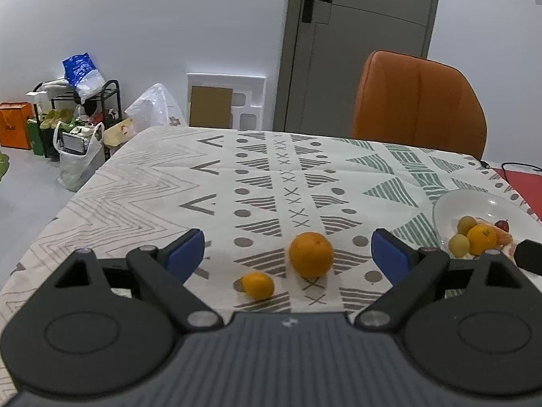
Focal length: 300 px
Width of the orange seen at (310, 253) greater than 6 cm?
no
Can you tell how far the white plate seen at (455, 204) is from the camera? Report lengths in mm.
~340 mm
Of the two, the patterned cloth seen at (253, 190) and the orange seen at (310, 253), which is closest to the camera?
the orange
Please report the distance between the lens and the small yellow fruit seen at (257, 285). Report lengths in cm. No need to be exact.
~23 cm
